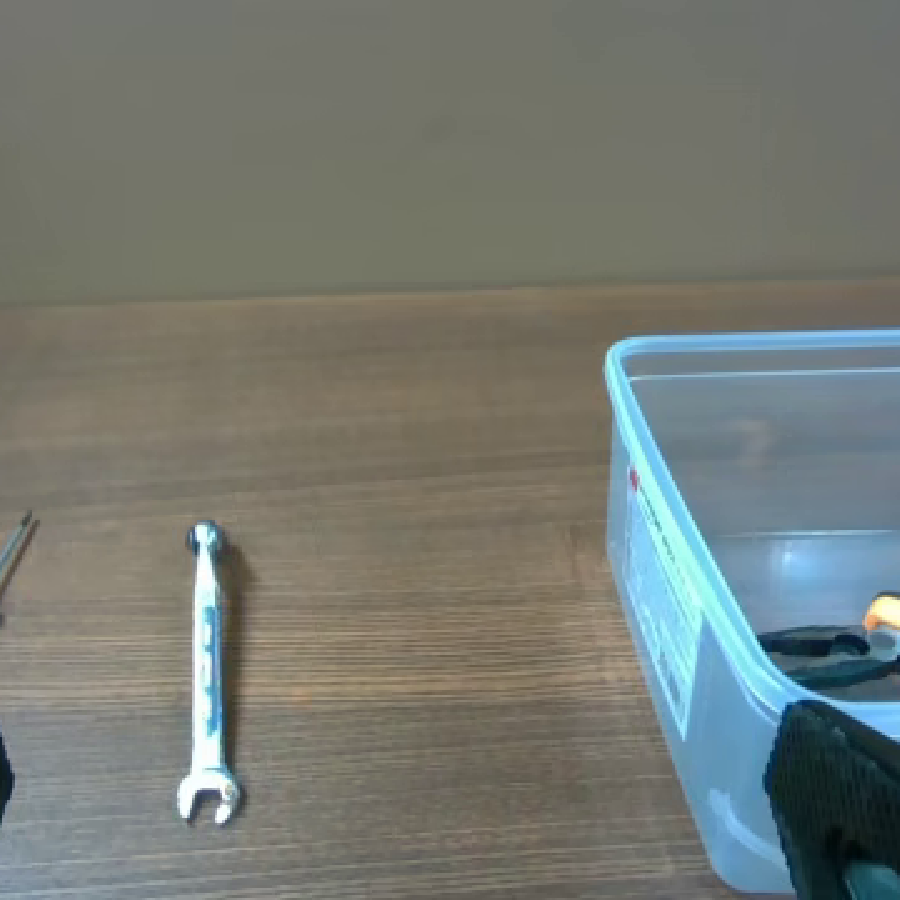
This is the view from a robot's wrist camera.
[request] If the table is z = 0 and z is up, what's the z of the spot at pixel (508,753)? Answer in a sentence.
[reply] Its height is 0.0 cm.
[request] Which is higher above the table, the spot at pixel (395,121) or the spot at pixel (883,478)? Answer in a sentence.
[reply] The spot at pixel (395,121) is higher.
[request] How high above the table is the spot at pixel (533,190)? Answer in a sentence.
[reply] Its height is 7.0 cm.
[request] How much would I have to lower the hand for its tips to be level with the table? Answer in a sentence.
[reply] The tips are 16.5 cm up.
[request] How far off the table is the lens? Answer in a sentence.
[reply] The camera is at 24.6 cm.
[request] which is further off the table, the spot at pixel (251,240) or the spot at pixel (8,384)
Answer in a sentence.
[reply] It's the spot at pixel (251,240).
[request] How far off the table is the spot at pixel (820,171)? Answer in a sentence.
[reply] It's 7.7 cm up.
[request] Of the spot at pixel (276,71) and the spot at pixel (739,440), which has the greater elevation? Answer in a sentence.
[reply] It's the spot at pixel (276,71).
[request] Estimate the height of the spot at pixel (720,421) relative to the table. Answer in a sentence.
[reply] Its height is 6.5 cm.
